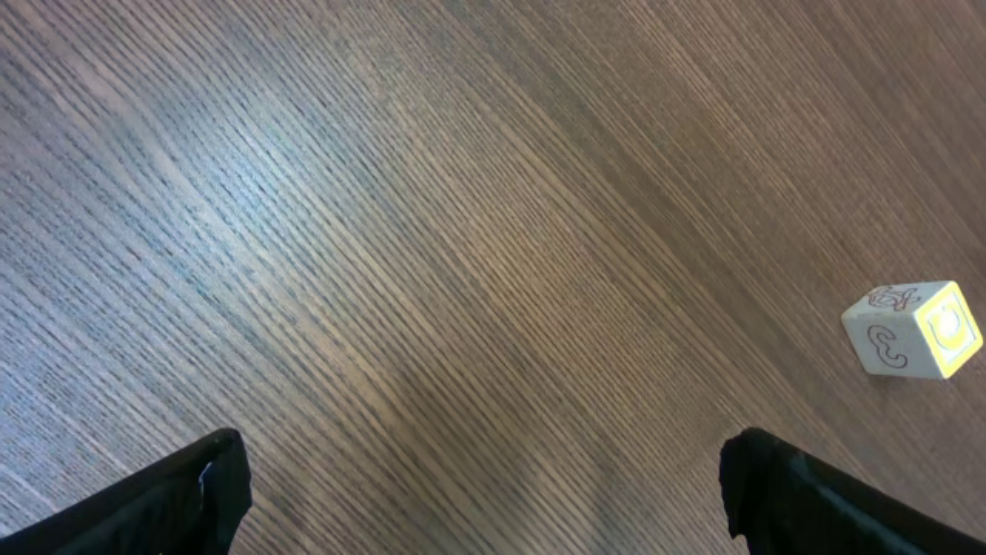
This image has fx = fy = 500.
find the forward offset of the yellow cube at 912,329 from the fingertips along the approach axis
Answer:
That'd be 0.096 m.
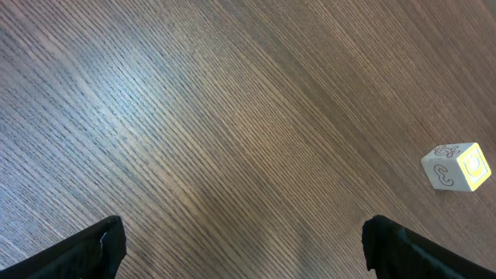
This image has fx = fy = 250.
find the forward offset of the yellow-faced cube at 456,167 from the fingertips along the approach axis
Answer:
That'd be 0.102 m.
